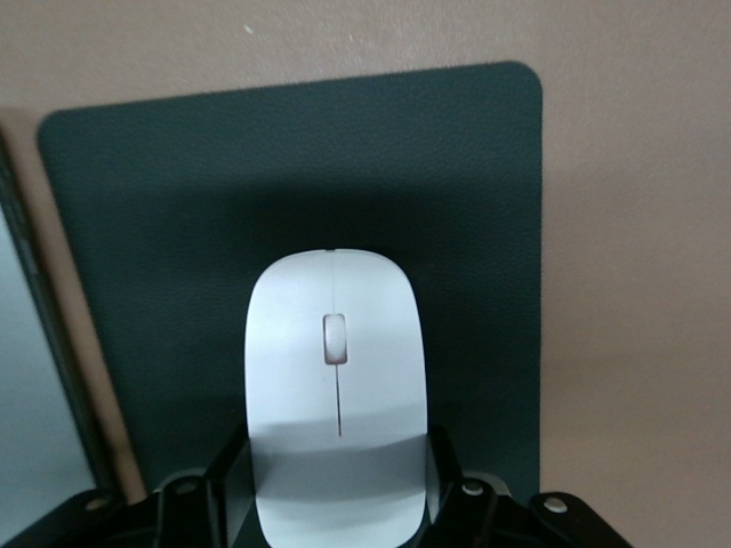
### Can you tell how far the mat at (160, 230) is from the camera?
0.145 m.

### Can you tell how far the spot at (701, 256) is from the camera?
0.158 m.

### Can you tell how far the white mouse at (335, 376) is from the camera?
0.137 m.

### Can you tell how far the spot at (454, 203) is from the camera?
0.148 m.

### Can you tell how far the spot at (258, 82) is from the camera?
0.134 m.

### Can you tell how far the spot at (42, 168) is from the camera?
0.138 m.

